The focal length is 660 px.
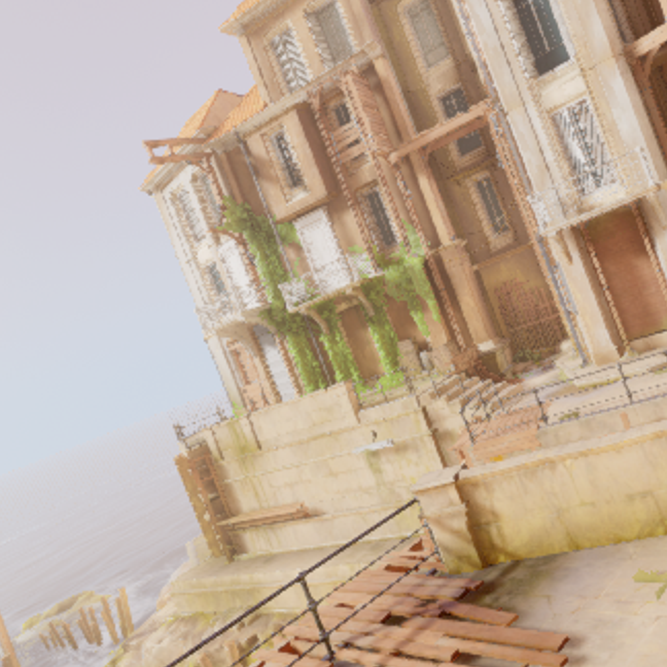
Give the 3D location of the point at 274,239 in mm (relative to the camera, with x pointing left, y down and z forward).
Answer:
(2612, -4180, 29762)

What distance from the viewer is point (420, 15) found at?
27428mm

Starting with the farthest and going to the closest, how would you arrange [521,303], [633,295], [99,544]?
[99,544] → [521,303] → [633,295]

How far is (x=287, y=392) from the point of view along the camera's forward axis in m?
31.4

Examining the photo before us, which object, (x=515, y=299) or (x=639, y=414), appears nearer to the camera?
(x=639, y=414)

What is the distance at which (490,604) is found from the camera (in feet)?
22.9

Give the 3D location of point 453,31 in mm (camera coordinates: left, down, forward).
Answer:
(-4778, -11892, 26472)

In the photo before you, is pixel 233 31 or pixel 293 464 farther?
pixel 233 31

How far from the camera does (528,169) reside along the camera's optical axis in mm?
20982

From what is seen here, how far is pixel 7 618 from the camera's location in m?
50.7

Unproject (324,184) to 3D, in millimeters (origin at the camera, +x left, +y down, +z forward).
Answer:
(367, -6208, 27760)

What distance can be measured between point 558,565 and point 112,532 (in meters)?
74.1

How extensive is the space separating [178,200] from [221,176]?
4.54 metres

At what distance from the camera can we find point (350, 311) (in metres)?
28.7

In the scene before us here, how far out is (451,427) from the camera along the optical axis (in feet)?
69.2

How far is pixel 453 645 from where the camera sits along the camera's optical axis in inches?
245

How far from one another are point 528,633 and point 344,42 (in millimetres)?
25902

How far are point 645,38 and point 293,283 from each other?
1498 centimetres

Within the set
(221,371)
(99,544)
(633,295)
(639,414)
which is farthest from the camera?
(99,544)

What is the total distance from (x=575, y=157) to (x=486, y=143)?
6699 millimetres

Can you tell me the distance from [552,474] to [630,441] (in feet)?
3.08

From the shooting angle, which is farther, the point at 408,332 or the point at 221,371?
the point at 221,371

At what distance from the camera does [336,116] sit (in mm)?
28071
